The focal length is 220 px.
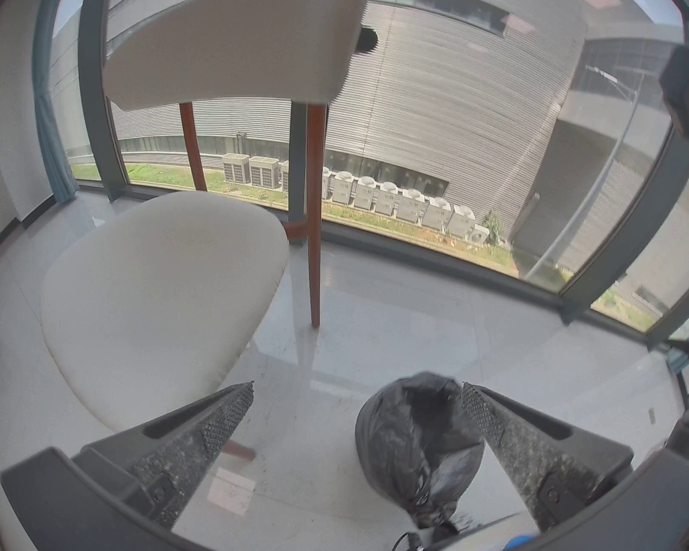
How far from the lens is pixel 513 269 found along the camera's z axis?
0.855 m

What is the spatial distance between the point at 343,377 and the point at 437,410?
0.926 ft

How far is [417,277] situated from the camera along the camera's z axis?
852 millimetres

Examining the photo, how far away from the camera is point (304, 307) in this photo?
0.691 m

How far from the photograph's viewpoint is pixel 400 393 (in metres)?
0.343

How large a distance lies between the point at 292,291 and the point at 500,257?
887mm

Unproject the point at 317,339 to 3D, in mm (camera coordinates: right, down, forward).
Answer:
(-79, 187, 623)

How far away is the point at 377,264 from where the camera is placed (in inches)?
34.18

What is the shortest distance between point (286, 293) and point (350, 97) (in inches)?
27.16

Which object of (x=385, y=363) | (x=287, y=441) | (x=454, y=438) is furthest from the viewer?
(x=385, y=363)

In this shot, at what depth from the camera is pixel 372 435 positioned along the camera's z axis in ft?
1.063

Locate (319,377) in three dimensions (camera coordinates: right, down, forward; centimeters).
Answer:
(-6.7, 27.1, 55.3)

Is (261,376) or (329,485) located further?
(261,376)

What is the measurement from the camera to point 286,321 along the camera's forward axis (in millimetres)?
648

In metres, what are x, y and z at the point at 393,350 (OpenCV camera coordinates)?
(0.147, 0.225, 0.636)

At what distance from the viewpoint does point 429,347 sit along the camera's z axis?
659 millimetres

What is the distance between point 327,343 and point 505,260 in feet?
2.767

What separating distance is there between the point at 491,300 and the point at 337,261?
66.8cm

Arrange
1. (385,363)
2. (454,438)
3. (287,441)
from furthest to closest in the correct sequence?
1. (385,363)
2. (287,441)
3. (454,438)

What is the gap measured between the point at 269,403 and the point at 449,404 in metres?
0.425

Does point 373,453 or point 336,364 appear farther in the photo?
point 336,364

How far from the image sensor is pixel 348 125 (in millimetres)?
679
